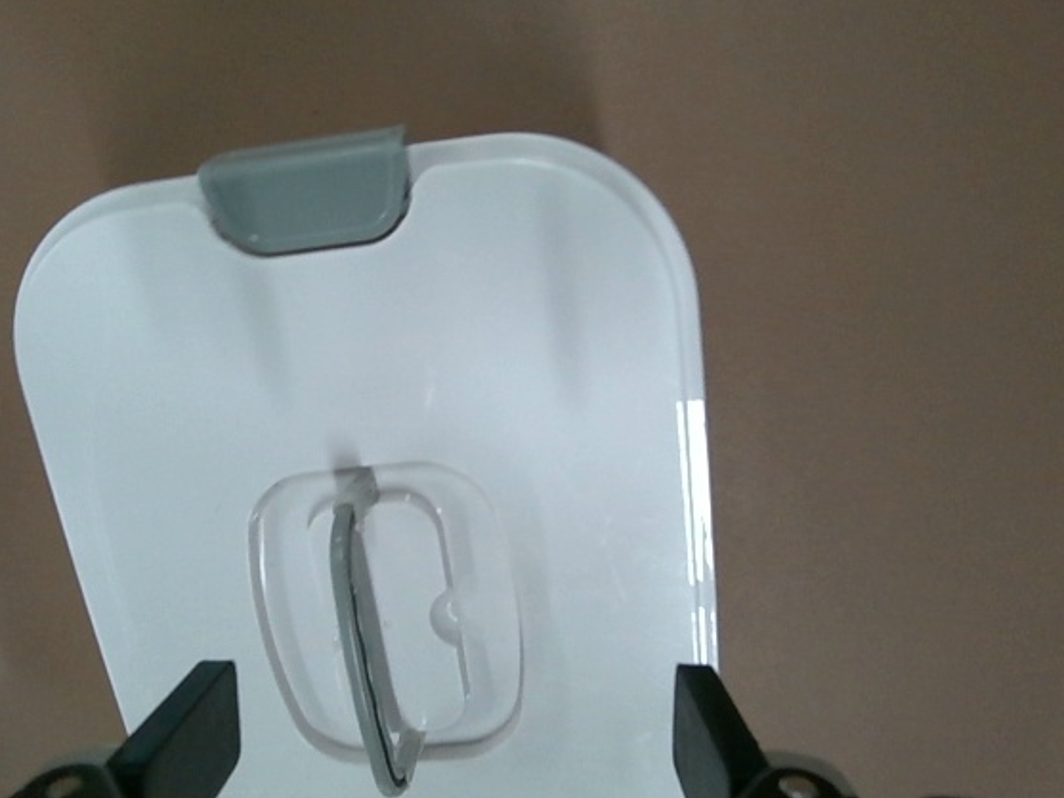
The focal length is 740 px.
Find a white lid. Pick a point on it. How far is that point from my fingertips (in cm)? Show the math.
Where the fingertips would meet: at (456, 704), depth ≈ 16.4 cm
White lid: at (533, 319), depth ≈ 23.8 cm
Forward = object depth - fingertip depth = 23.8 - 16.4 = 7.4 cm
Right of the fingertips ≈ 2.0 cm
Down from the fingertips ≈ -9.6 cm
Distance = √(forward² + right² + down²) = √(7.4² + 2.0² + (-9.6)²) = 12.3 cm
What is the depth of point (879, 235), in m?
0.351
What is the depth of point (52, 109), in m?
0.373
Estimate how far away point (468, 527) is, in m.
0.273
